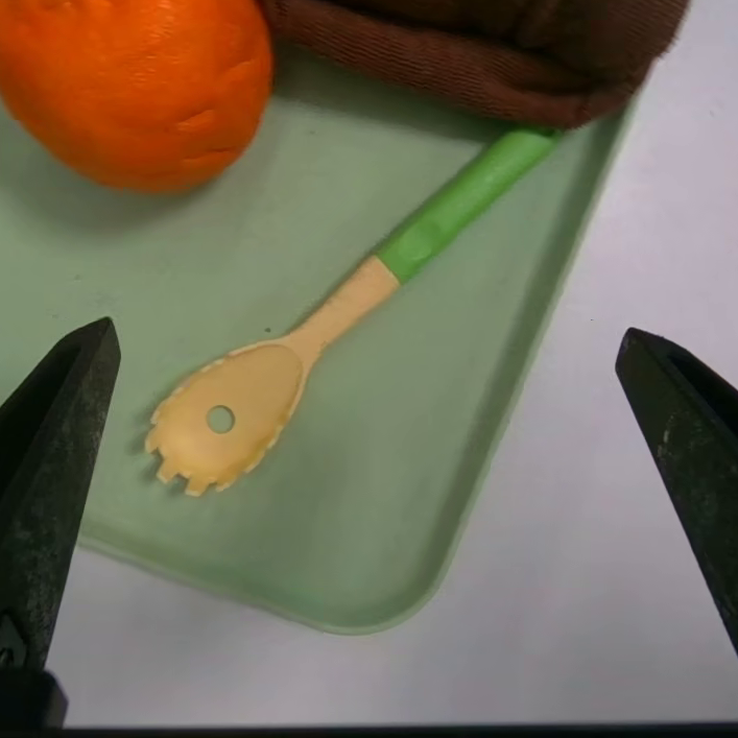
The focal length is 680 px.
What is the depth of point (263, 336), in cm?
23.4
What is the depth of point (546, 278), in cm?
23.4
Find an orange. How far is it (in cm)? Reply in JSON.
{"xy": [131, 66], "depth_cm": 15.8}
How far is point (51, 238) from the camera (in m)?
0.229
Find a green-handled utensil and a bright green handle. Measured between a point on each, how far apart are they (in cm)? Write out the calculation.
Green-handled utensil: pixel (246, 386), depth ≈ 22.4 cm
Bright green handle: pixel (520, 149), depth ≈ 21.9 cm
Offset across the image ≈ 11.9 cm
Depth offset = 22.4 - 21.9 = 0.5 cm
Total distance = √(offset across the image² + depth offset²) = √(11.9² + 0.5²) = 11.9 cm
